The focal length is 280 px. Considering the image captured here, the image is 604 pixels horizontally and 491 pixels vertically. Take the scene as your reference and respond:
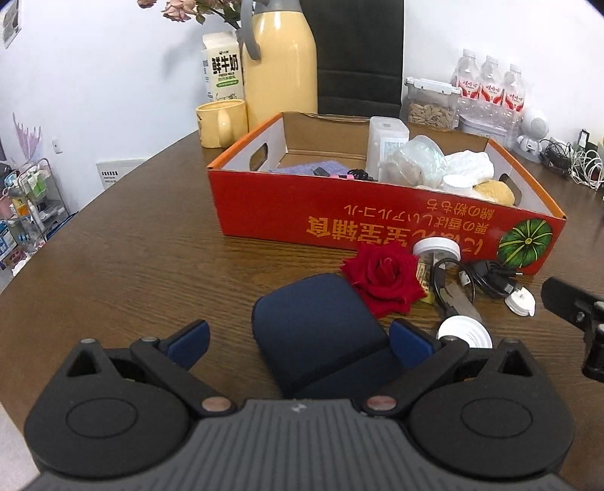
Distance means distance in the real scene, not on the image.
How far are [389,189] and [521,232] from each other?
0.425 ft

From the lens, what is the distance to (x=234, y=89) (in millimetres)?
549

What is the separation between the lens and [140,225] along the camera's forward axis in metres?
0.300

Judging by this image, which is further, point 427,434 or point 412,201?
point 412,201

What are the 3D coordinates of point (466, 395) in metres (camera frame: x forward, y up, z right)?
(0.056, -0.036, 0.042)

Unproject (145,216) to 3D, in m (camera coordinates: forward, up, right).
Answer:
(0.317, 0.045, -0.196)

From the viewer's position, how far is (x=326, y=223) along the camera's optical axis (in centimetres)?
23.4

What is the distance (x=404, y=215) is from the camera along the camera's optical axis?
0.211 metres

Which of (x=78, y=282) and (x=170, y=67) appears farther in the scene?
(x=170, y=67)

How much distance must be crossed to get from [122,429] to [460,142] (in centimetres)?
46.7

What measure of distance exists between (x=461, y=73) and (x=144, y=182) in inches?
27.68

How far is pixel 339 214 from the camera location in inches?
8.89

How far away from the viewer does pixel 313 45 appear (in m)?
0.425

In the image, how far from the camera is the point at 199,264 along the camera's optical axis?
0.807ft

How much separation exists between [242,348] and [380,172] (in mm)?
227

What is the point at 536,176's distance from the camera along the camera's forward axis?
42.8cm

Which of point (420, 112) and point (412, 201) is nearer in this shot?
point (412, 201)

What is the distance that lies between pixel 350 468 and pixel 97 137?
1370 millimetres

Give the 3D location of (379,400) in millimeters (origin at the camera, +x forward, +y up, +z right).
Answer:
(61, -37, 20)

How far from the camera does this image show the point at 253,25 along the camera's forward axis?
0.379 metres

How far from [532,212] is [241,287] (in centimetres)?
25.3

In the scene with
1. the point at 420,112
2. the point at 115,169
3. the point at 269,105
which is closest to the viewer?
the point at 269,105

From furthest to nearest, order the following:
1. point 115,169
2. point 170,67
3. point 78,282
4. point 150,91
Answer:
point 115,169 → point 150,91 → point 170,67 → point 78,282
